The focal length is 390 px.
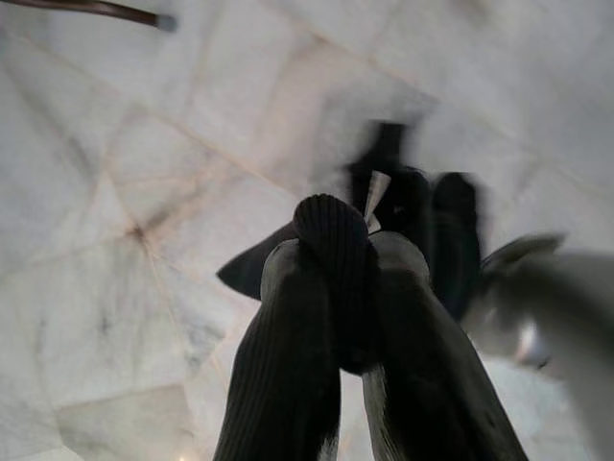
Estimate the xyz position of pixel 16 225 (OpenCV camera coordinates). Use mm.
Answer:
(-652, -10, 845)

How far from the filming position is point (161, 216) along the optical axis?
0.75 meters

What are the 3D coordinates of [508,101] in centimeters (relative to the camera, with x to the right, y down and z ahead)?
(30.3, -19.9, 59.8)

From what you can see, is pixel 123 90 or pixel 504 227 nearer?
pixel 504 227

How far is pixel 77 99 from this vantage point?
80.5 centimetres

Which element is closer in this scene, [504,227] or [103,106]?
[504,227]

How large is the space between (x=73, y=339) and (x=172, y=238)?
0.34 m

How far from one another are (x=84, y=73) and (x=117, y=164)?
0.694 feet

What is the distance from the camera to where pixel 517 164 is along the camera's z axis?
0.61 meters

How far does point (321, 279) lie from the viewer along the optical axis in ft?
0.23

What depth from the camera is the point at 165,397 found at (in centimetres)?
80.1

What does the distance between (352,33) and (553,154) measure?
1.209ft

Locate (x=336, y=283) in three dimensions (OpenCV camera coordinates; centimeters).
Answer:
(0.5, 1.0, 7.5)

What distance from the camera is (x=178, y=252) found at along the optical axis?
0.75 m

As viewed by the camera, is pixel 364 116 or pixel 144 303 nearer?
pixel 364 116

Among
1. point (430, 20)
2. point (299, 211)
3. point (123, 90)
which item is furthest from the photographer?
point (123, 90)

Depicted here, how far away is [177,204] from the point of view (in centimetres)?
73.8

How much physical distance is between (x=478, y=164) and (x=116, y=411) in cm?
87.6

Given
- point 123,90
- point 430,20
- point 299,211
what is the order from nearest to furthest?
1. point 299,211
2. point 430,20
3. point 123,90

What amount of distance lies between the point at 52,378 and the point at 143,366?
9.49 inches

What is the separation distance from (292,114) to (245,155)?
11.0 centimetres

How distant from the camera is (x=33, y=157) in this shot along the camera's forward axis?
832 mm

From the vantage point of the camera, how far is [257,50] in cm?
66.5
